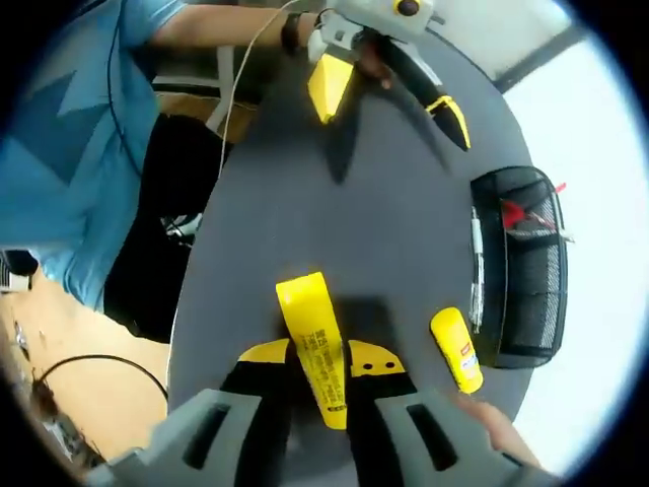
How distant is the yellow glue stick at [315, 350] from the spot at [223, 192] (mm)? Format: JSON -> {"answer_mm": 120}
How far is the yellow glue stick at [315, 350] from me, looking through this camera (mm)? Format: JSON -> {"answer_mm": 111}
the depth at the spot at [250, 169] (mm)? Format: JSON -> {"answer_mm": 145}
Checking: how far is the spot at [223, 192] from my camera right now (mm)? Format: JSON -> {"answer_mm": 137}
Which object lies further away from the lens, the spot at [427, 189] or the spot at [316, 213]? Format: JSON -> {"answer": "spot at [427, 189]"}
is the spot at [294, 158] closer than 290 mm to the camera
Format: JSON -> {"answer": true}
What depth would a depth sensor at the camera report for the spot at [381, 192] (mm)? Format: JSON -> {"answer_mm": 173}
